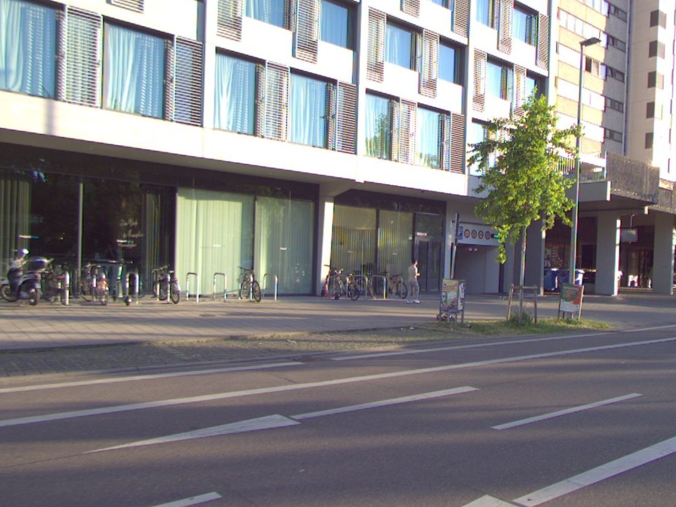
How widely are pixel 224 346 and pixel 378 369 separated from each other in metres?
3.44

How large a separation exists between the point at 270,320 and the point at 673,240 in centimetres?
3259

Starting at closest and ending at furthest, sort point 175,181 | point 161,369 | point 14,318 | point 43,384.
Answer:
point 43,384, point 161,369, point 14,318, point 175,181

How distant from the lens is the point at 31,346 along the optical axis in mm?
10301

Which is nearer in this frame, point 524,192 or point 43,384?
point 43,384

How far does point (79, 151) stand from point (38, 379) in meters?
11.3

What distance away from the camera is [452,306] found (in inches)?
614

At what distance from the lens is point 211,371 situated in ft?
29.9

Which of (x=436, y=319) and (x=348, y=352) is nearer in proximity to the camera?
(x=348, y=352)

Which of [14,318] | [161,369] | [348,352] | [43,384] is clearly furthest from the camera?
[14,318]

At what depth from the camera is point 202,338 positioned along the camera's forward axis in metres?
12.0

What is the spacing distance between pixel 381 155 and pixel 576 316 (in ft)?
29.7

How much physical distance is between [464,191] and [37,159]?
50.6ft

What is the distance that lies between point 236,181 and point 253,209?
385 inches

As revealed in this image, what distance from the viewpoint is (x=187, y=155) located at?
1816 cm

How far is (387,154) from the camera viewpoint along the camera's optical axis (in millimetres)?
22959

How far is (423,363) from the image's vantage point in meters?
10.00

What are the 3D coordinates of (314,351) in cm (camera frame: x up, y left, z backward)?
(-179, 44, -1126)

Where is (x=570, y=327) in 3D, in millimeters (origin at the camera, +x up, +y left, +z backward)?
(-2050, -6692, -16617)

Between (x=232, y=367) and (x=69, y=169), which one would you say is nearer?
(x=232, y=367)

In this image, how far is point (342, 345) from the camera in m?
12.1

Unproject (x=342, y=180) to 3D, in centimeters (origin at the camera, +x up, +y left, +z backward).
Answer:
(258, -18, -2195)

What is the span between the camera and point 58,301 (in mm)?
16532
